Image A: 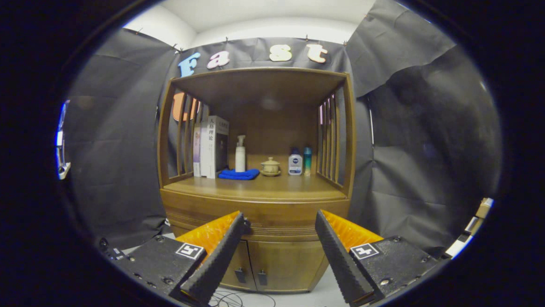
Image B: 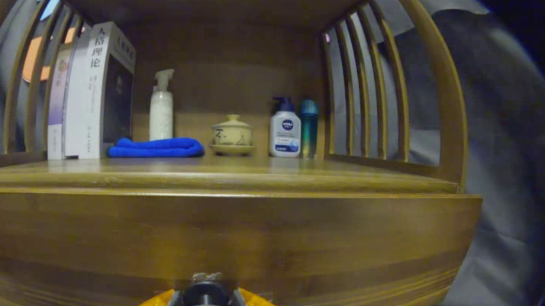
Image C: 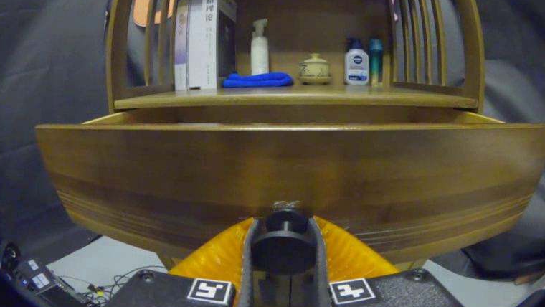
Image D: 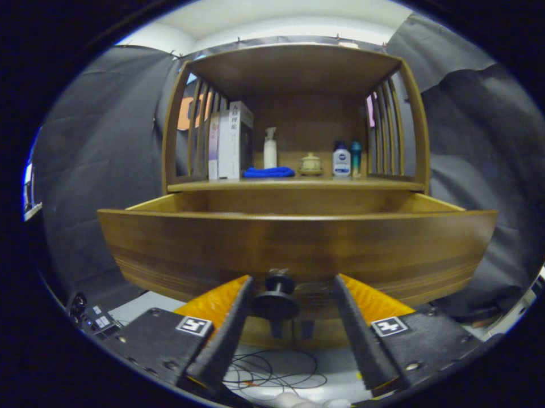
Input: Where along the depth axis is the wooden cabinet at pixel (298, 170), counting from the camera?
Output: 597mm
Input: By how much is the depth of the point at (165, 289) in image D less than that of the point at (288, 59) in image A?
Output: 881mm
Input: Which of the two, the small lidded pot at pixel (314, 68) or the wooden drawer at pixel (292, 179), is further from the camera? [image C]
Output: The small lidded pot
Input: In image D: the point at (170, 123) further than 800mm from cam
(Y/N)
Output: N
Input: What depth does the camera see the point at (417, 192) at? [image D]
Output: 279mm
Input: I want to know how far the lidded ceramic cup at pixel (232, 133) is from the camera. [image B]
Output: 435mm
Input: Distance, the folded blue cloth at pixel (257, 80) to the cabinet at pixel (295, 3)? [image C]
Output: 308mm
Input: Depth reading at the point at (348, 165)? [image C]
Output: 135mm
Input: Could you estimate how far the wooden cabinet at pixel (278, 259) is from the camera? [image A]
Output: 347mm
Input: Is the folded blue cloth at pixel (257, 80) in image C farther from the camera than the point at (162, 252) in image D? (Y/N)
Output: Y
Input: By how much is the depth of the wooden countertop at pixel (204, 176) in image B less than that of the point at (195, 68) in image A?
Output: 944mm
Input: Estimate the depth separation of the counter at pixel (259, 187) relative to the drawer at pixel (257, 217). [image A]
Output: 117mm
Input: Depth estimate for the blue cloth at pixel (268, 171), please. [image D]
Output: 524mm
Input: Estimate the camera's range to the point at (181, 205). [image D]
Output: 364mm
